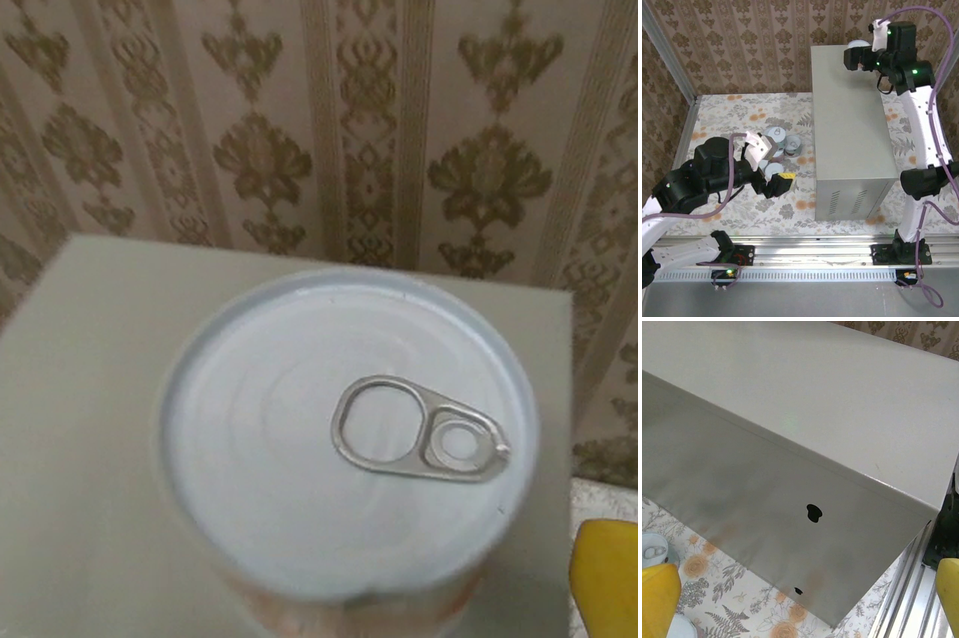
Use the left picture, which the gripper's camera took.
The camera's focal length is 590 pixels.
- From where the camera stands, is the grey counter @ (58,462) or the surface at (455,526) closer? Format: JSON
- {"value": "surface at (455,526)"}
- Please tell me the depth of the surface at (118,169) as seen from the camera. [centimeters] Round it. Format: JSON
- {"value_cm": 42}
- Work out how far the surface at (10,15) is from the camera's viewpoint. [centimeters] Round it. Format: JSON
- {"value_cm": 35}
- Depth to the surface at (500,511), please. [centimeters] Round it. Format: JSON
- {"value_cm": 10}
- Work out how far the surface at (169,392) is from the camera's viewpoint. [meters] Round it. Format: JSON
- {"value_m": 0.12}
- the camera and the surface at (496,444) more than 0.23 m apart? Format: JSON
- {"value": false}
